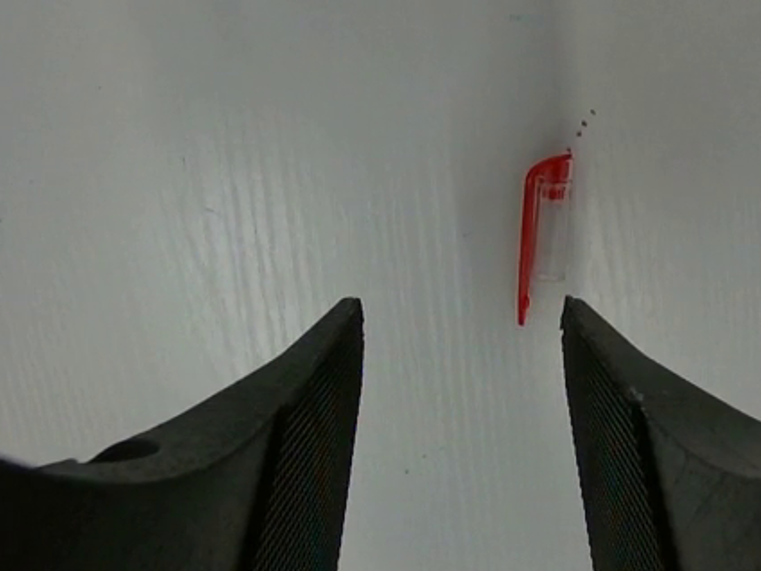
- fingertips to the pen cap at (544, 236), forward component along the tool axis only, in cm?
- About 4.7cm along the axis.
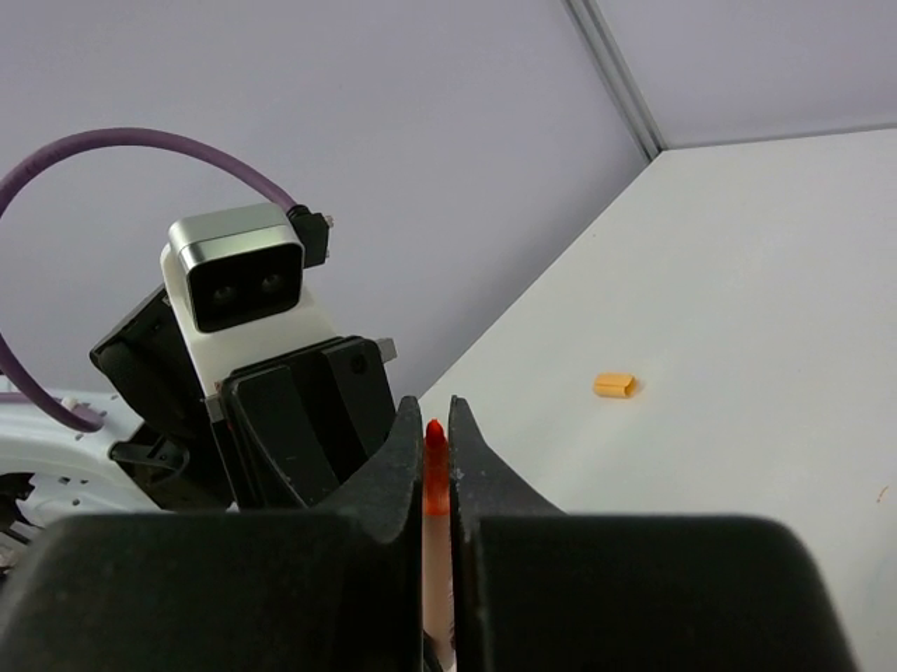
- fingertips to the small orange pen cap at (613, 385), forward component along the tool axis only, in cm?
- About 23.4cm along the axis.
